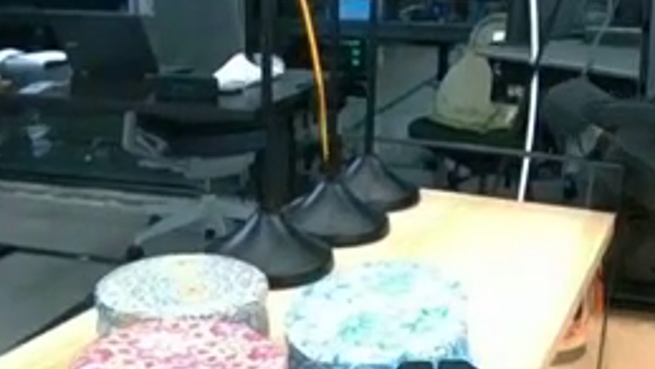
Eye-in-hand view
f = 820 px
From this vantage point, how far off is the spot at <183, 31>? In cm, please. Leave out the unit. 244.4
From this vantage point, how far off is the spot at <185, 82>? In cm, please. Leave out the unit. 228.5
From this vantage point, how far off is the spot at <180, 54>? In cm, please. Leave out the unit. 243.5
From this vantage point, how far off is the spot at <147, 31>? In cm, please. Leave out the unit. 242.9
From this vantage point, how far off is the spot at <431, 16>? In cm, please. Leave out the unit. 357.5
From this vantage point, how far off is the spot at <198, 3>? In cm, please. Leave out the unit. 246.0
